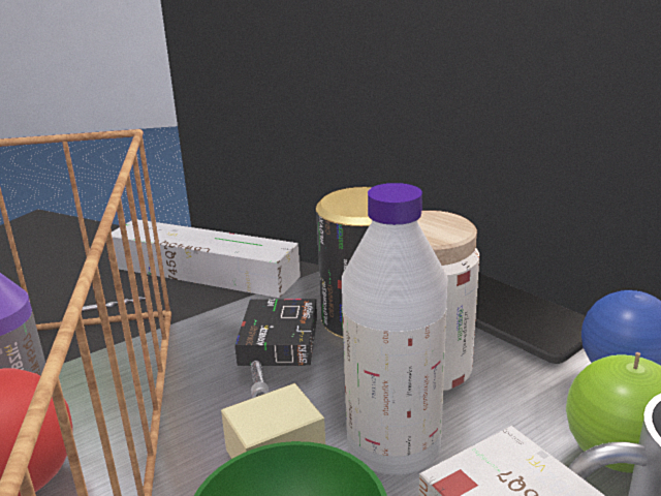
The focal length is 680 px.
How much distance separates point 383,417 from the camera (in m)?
0.40

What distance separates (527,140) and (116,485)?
66.3cm

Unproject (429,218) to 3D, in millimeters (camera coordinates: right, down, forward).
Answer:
(70, -21, 480)

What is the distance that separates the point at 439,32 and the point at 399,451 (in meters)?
0.58

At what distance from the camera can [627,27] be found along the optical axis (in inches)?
29.00

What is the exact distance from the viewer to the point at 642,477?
33.1cm

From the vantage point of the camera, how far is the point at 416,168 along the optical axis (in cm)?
92.2

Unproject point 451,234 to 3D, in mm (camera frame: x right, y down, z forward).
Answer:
(81, -9, 454)

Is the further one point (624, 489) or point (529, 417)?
point (529, 417)

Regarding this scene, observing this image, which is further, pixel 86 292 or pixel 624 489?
pixel 624 489

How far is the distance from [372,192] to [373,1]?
560mm

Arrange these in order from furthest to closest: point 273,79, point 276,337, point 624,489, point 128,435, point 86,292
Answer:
point 273,79 → point 276,337 → point 624,489 → point 128,435 → point 86,292

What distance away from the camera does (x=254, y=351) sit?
52.5 cm

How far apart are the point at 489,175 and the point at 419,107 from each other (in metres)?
0.13

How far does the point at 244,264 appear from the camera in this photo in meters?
0.63

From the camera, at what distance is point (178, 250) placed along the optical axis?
0.65m

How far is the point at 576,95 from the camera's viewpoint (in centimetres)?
78.9
